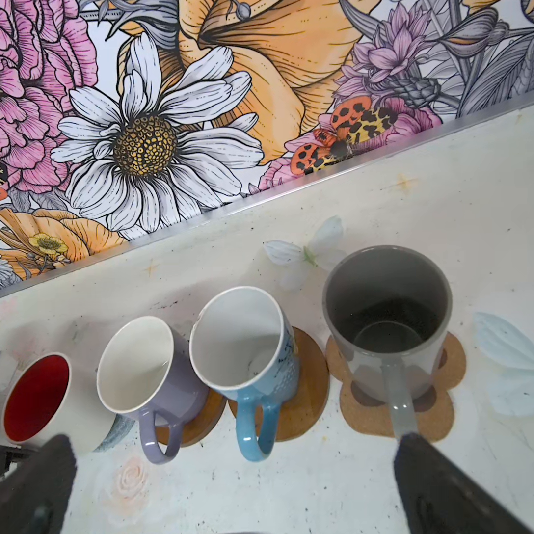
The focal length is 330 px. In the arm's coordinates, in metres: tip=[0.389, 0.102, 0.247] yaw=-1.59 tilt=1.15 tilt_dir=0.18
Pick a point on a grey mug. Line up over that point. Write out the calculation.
Grey mug: pixel (386, 292)
Where the gripper would land: (349, 501)
Gap right in the image: about 0.068 m
Gap up in the image: about 0.132 m
Image right, in the arm's axes = (cos(yaw), sin(yaw)) = (cos(-1.59), sin(-1.59)) = (-0.019, -1.000)
Image up, in the arm's axes = (-sin(yaw), cos(yaw)) = (1.000, -0.019)
Move = gap right * image right + gap up * image up = 0.068 * (-0.019, -1.000) + 0.132 * (1.000, -0.019) = (0.131, -0.071) m
Goal = tip + move = (0.389, 0.102) + (0.131, -0.071) = (0.520, 0.031) m
Distance to move = sqrt(0.131^2 + (-0.071)^2) = 0.149 m
Lined up before moving (within 0.02 m)? 0.149 >= 0.02, so no
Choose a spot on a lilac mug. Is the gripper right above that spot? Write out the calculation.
Lilac mug: pixel (160, 403)
Where the gripper would land: (349, 501)
Gap right in the image: about -0.137 m
Gap up in the image: about 0.068 m
Image right, in the arm's axes = (cos(yaw), sin(yaw)) = (cos(-1.59), sin(-1.59)) = (-0.019, -1.000)
Image up, in the arm's axes = (-sin(yaw), cos(yaw)) = (1.000, -0.019)
Move = gap right * image right + gap up * image up = -0.137 * (-0.019, -1.000) + 0.068 * (1.000, -0.019) = (0.071, 0.136) m
Goal = tip + move = (0.389, 0.102) + (0.071, 0.136) = (0.460, 0.238) m
Distance to move = sqrt(0.071^2 + 0.136^2) = 0.153 m
Lined up (within 0.02 m)? 0.153 >= 0.02, so no
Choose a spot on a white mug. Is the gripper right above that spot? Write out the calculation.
White mug: pixel (39, 411)
Where the gripper would land: (349, 501)
Gap right in the image: about -0.316 m
Gap up in the image: about 0.087 m
Image right, in the arm's axes = (cos(yaw), sin(yaw)) = (cos(-1.59), sin(-1.59)) = (-0.019, -1.000)
Image up, in the arm's axes = (-sin(yaw), cos(yaw)) = (1.000, -0.019)
Move = gap right * image right + gap up * image up = -0.316 * (-0.019, -1.000) + 0.087 * (1.000, -0.019) = (0.093, 0.314) m
Goal = tip + move = (0.389, 0.102) + (0.093, 0.314) = (0.482, 0.416) m
Distance to move = sqrt(0.093^2 + 0.314^2) = 0.327 m
Lined up (within 0.02 m)? 0.327 >= 0.02, so no
